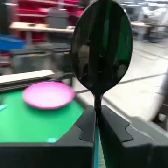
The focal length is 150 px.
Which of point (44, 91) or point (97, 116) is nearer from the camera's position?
point (97, 116)

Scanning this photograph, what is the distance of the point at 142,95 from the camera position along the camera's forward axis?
2.588m

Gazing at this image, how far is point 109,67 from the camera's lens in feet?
0.318

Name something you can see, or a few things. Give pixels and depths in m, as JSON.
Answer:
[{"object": "spoon", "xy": [102, 42], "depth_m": 0.092}]

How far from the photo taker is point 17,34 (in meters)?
3.386

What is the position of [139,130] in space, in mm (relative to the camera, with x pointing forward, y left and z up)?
(259, -95, -80)

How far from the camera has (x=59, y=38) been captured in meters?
3.608

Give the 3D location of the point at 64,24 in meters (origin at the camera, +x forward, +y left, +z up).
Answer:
(3.103, 0.402, 1.219)

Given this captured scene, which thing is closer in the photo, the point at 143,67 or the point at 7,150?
the point at 7,150

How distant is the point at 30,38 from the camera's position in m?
3.379

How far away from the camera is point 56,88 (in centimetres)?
68.4

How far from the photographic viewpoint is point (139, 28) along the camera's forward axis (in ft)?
18.947

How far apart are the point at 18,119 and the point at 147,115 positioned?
6.395 feet

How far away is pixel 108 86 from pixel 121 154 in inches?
2.02

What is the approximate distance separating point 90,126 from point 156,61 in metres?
4.976

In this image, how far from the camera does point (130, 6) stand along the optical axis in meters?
5.506

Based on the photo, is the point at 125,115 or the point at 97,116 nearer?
the point at 97,116

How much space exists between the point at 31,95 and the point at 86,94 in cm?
181.7
